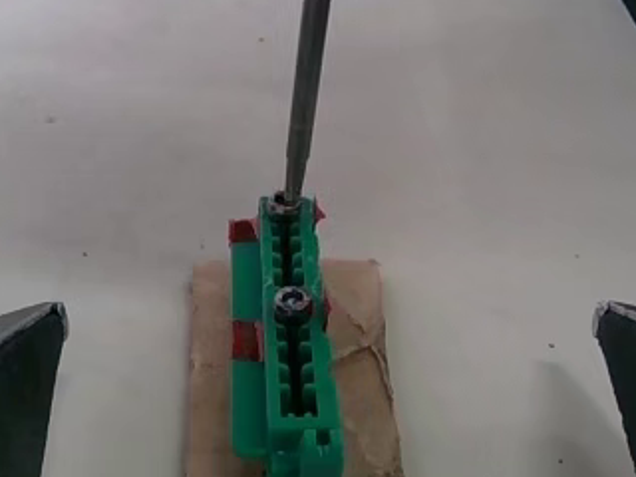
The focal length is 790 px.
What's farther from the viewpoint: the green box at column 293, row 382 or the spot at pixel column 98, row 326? the spot at pixel column 98, row 326
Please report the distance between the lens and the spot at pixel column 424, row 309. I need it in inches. roughly 4.9 inches
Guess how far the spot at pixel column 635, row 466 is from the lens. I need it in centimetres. roughly 9.8 centimetres
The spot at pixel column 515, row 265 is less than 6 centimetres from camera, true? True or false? false
